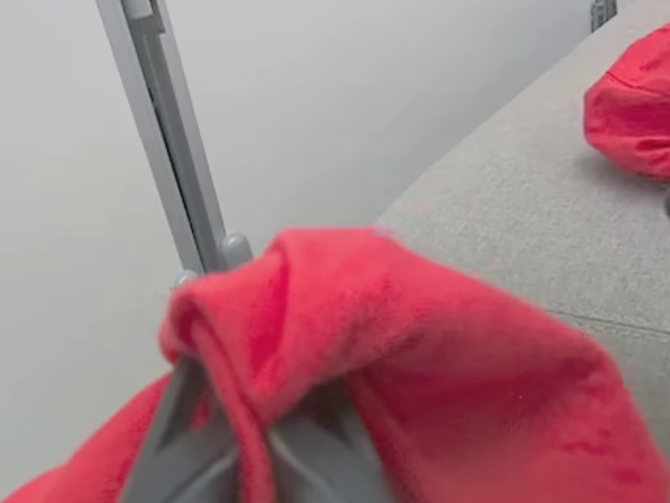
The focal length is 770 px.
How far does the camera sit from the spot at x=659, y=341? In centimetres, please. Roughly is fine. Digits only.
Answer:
41
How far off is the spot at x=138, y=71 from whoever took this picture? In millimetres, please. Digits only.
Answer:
699
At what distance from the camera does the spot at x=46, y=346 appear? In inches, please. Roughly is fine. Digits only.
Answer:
26
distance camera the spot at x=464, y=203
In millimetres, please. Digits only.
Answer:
547
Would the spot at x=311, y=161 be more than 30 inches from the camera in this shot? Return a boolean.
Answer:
True
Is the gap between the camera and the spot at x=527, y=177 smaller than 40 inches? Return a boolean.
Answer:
True
